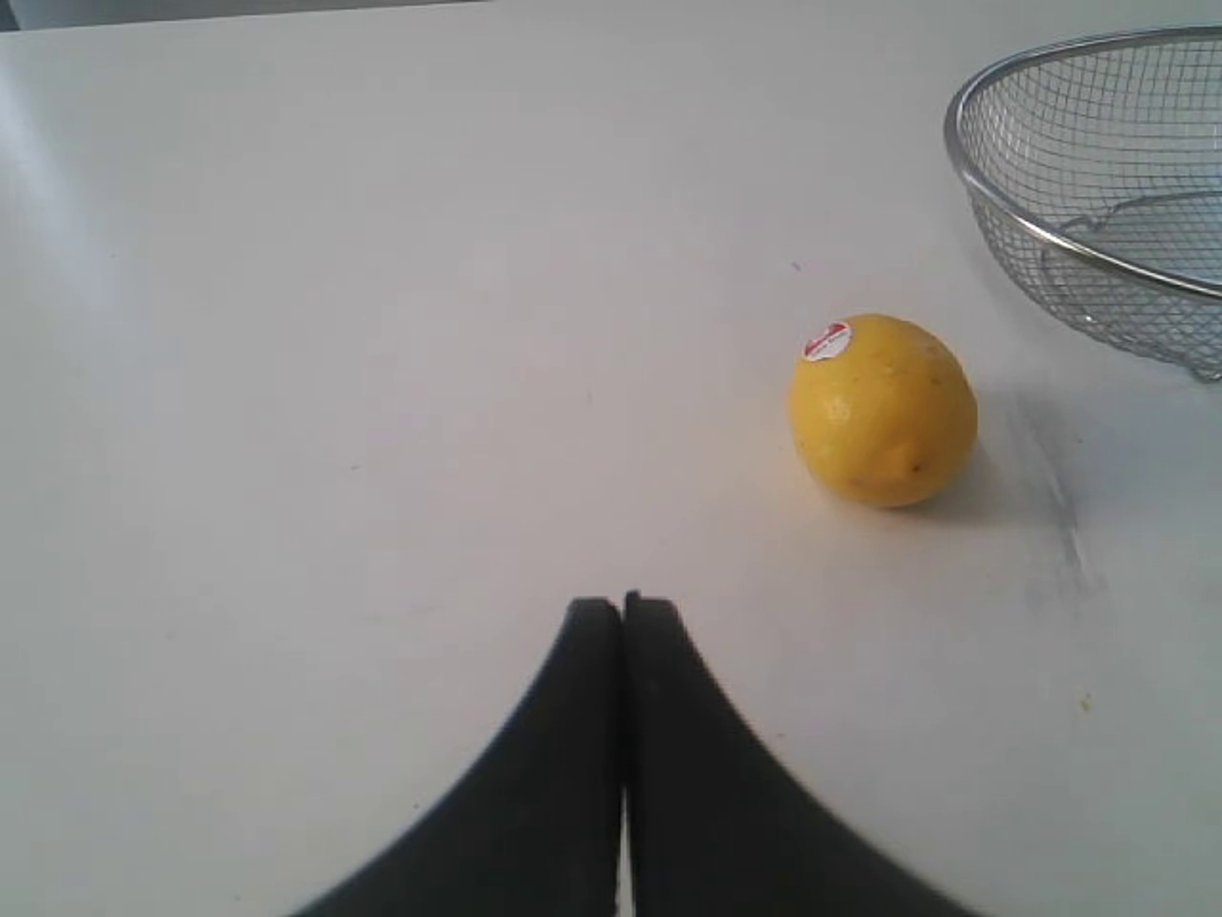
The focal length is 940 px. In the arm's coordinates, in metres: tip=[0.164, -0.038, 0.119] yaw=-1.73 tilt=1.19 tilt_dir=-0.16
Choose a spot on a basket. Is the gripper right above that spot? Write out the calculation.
Basket: at (1083, 144)
Where the gripper would land: below the image
Offset right in the image ≈ 0.211 m
Offset up in the image ≈ 0.329 m
Image right, in the arm's axes = (cos(yaw), sin(yaw)) = (cos(-1.73), sin(-1.73)) = (-0.159, -0.987)
Image up, in the arm's axes = (-sin(yaw), cos(yaw)) = (0.987, -0.159)
Move = offset right * image right + offset up * image up = 0.211 * (-0.159, -0.987) + 0.329 * (0.987, -0.159) = (0.291, -0.261) m
New position = tip + move = (0.164, -0.038) + (0.291, -0.261) = (0.455, -0.299) m
Distance to move = sqrt(0.291^2 + (-0.261)^2) = 0.391 m
Lined up (within 0.02 m)? 0.391 >= 0.02, so no
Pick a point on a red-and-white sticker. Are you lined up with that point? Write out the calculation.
Red-and-white sticker: at (829, 344)
Where the gripper would land: below the image
Offset right in the image ≈ 0.066 m
Offset up in the image ≈ 0.159 m
Image right, in the arm's axes = (cos(yaw), sin(yaw)) = (cos(-1.73), sin(-1.73)) = (-0.159, -0.987)
Image up, in the arm's axes = (-sin(yaw), cos(yaw)) = (0.987, -0.159)
Move = offset right * image right + offset up * image up = 0.066 * (-0.159, -0.987) + 0.159 * (0.987, -0.159) = (0.146, -0.090) m
New position = tip + move = (0.164, -0.038) + (0.146, -0.090) = (0.310, -0.128) m
Distance to move = sqrt(0.146^2 + (-0.090)^2) = 0.172 m
Lined up (within 0.02 m)? 0.172 >= 0.02, so no
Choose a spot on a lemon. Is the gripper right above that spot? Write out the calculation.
Lemon: at (881, 396)
Where the gripper would land: below the image
Offset right in the image ≈ 0.076 m
Offset up in the image ≈ 0.135 m
Image right, in the arm's axes = (cos(yaw), sin(yaw)) = (cos(-1.73), sin(-1.73)) = (-0.159, -0.987)
Image up, in the arm's axes = (-sin(yaw), cos(yaw)) = (0.987, -0.159)
Move = offset right * image right + offset up * image up = 0.076 * (-0.159, -0.987) + 0.135 * (0.987, -0.159) = (0.121, -0.096) m
New position = tip + move = (0.164, -0.038) + (0.121, -0.096) = (0.285, -0.134) m
Distance to move = sqrt(0.121^2 + (-0.096)^2) = 0.154 m
Lined up (within 0.02 m)? 0.154 >= 0.02, so no
